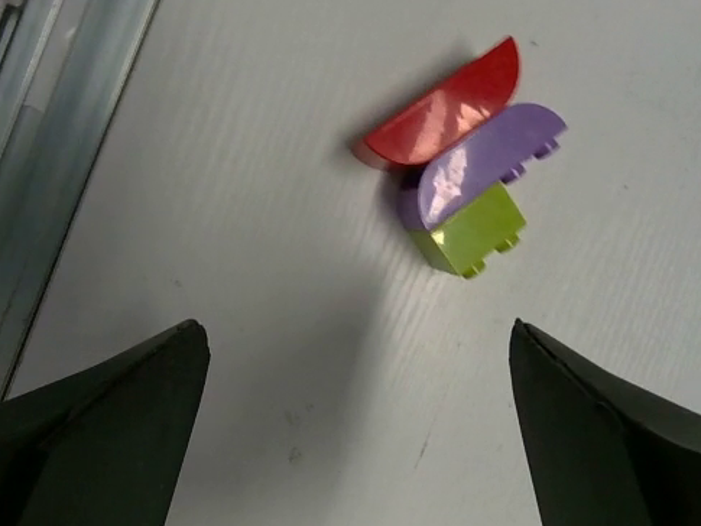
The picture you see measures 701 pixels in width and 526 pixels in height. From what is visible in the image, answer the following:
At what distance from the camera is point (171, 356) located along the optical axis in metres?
0.13

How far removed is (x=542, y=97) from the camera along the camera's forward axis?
8.95 inches

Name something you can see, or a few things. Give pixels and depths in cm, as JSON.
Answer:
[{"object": "metal rail", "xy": [62, 104], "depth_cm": 20.5}, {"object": "yellow-green block", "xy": [473, 231], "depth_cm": 19.6}]

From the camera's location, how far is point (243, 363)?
21.9cm

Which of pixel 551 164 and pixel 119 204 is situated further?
pixel 551 164

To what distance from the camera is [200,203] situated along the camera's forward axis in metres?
0.21

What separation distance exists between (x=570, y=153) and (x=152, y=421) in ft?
0.63

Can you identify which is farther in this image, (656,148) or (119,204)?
(656,148)

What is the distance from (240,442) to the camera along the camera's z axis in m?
0.22

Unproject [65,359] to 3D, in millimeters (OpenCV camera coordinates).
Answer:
(-104, 35, 210)

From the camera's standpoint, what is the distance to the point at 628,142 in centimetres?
23.4

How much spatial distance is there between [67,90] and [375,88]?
11.0 cm

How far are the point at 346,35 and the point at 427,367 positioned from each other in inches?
5.27

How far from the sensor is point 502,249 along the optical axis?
0.20 m

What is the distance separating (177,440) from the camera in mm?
131

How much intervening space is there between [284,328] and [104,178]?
0.09 m

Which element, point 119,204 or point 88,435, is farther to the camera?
point 119,204

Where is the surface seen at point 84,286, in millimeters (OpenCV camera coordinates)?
(-96, 9, 209)
